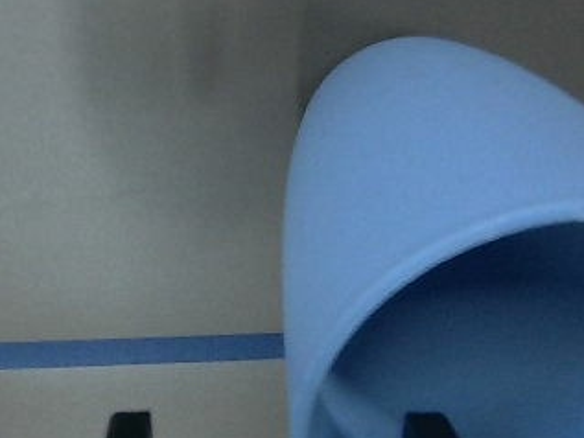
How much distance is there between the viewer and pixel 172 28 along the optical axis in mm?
204

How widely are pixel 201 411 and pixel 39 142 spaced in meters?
0.10

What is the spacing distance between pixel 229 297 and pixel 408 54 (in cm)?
9.0

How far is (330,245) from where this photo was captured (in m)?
0.14

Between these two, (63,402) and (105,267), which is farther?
(63,402)

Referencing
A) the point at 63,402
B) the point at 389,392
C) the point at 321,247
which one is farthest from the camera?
the point at 63,402

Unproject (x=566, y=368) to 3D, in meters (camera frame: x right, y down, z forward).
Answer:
(0.055, 0.030, 0.180)

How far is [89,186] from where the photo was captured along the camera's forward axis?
222 mm

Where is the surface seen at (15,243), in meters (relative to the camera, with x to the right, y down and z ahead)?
(-0.075, 0.007, 0.228)

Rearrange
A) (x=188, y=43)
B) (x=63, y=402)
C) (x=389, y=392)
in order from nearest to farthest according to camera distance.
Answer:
(x=389, y=392) → (x=188, y=43) → (x=63, y=402)

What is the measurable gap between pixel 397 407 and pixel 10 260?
0.371 ft

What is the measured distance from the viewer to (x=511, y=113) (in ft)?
0.51

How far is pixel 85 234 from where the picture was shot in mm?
229

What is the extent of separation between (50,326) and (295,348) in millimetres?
126

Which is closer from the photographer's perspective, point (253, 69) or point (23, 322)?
point (253, 69)

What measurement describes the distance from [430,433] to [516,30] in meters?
0.11

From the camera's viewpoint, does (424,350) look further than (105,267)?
No

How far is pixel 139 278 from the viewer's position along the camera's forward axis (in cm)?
23.8

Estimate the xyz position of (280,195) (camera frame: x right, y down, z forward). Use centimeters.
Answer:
(-0.3, -0.6, 23.1)

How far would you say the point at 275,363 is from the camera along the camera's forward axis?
0.26m

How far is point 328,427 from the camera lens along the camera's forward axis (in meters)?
0.16

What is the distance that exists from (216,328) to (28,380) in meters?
0.06

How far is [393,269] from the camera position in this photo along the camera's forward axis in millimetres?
120
